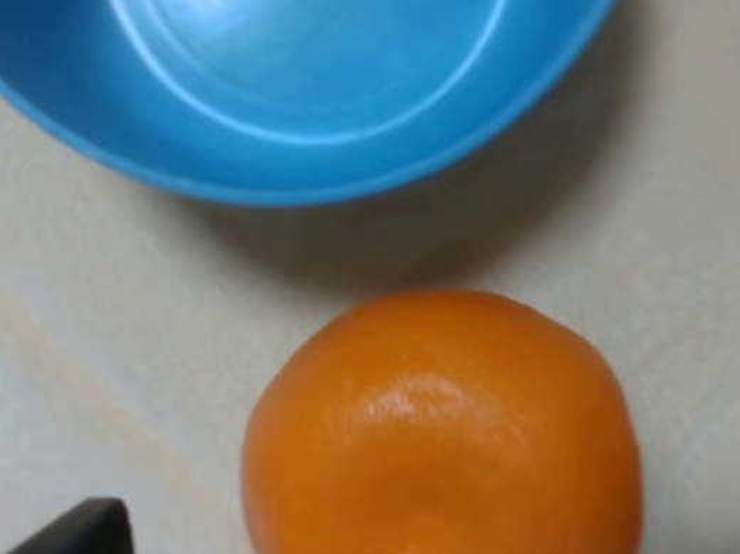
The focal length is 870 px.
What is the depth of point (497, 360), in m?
0.149
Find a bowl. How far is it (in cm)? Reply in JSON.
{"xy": [305, 74], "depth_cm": 18.4}
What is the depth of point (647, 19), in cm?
18.5
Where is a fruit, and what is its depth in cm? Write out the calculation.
Position in the image: (440, 474)
Opposite edges: (243, 481), (640, 481)
Span in pixels = 640 − 243 = 397 px
Actual span ≈ 7.3 cm
Depth = focal length × actual span ÷ span in pixels = 870 × 7.3 ÷ 397 = 16.0 cm
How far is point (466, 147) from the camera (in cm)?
13.4
